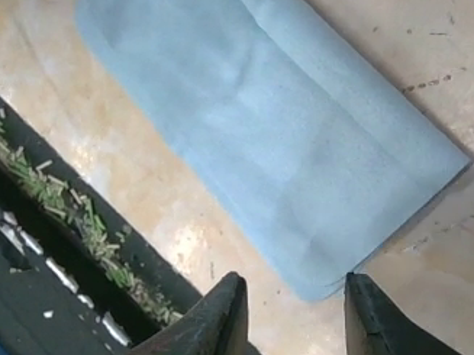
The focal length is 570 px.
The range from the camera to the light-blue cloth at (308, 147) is 0.165 metres.
